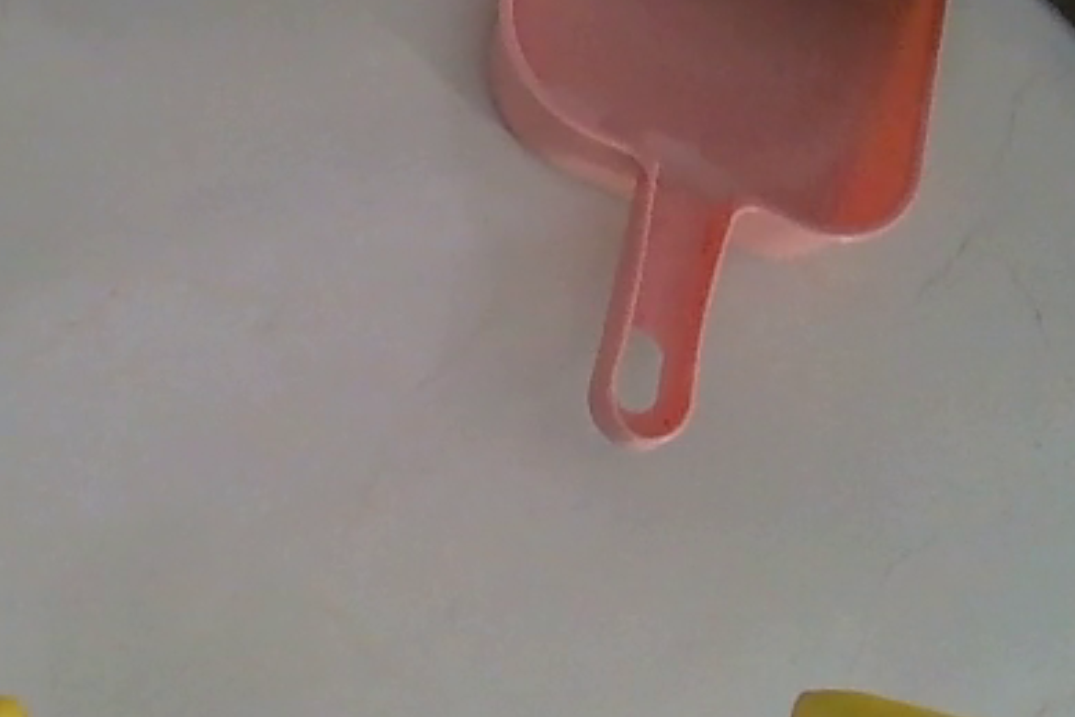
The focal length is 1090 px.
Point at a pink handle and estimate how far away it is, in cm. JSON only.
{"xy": [676, 238], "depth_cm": 30.6}
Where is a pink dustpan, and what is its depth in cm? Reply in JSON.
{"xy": [707, 56], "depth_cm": 34.1}
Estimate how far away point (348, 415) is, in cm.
29.8
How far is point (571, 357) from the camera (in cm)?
31.5
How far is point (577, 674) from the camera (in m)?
0.299
